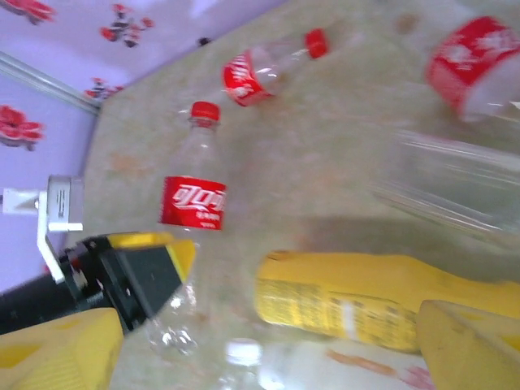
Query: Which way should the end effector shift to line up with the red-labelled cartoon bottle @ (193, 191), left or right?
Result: Left
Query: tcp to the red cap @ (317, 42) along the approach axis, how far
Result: Around 317mm
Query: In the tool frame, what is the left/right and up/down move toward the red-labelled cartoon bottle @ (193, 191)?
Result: Left: 64mm, down: 45mm
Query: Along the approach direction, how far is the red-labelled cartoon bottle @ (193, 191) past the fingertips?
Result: Around 194mm
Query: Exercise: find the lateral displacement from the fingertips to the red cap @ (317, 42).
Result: Right: 59mm
